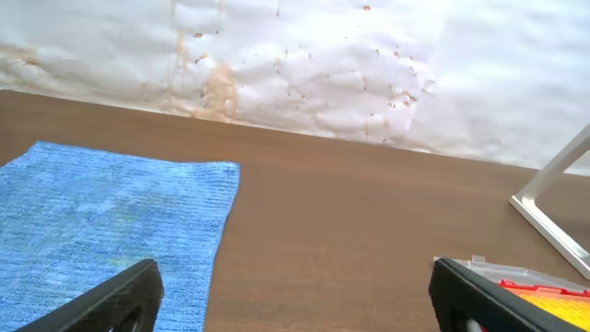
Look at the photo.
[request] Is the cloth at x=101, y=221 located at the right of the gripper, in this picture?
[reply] no
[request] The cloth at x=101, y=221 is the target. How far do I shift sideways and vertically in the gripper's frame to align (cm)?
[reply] left: 21.8 and down: 12.6
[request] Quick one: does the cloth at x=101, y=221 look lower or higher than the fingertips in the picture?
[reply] higher
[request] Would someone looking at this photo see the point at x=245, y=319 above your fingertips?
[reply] no
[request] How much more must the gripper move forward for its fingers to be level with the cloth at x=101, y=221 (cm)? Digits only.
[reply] 18.2
